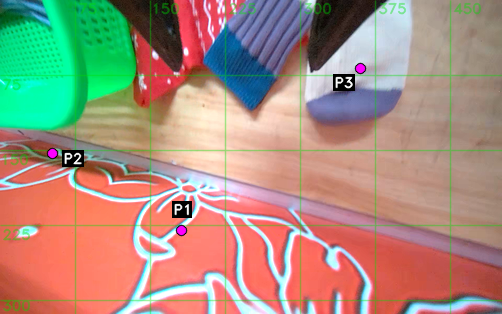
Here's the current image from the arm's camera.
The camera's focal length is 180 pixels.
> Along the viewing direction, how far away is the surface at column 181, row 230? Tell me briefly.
20.2 cm, roughly.
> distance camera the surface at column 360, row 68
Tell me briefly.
Somewhere near 16.0 cm.
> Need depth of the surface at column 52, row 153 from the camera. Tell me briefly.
Estimated at 32.6 cm.
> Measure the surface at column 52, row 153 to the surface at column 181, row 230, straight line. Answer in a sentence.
I'd say 32.6 cm.
